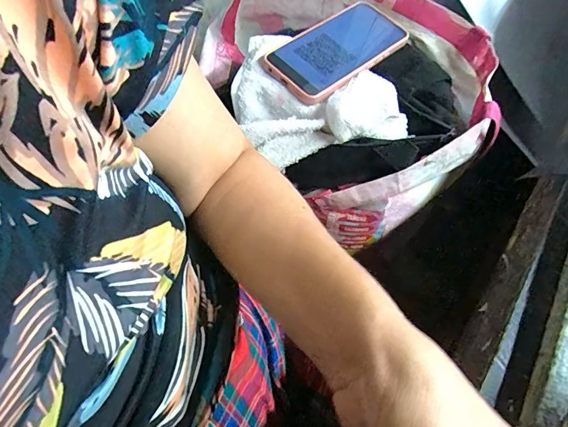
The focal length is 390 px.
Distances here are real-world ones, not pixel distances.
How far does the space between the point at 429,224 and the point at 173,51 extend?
0.38 m

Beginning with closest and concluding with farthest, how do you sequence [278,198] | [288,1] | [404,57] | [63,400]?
[63,400] → [278,198] → [404,57] → [288,1]

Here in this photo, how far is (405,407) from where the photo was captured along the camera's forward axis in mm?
155

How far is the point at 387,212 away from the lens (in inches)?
16.25

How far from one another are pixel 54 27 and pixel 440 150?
0.32 meters

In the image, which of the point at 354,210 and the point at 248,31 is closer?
the point at 354,210

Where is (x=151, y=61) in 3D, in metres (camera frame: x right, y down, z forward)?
(-0.070, -0.081, 0.208)

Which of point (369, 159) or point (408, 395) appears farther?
point (369, 159)

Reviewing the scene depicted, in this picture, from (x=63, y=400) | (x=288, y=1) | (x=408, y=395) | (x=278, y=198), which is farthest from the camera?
(x=288, y=1)

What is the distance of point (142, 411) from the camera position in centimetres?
23.0

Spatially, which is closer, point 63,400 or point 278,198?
point 63,400

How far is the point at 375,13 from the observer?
1.531 feet

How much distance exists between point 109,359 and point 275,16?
0.49 m

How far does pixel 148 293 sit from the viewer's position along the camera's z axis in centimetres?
22.4

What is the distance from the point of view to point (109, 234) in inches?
8.00

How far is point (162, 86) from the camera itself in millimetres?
218

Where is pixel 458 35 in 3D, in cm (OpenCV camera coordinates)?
(20.4, -20.9, 46.9)

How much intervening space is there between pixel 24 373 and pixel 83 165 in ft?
0.34

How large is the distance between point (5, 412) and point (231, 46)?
477 mm

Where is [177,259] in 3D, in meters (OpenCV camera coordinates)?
(-0.069, 0.030, 0.254)

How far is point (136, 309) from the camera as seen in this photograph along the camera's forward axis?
0.717 feet

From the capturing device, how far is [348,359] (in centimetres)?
18.9

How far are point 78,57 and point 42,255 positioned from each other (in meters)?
0.09
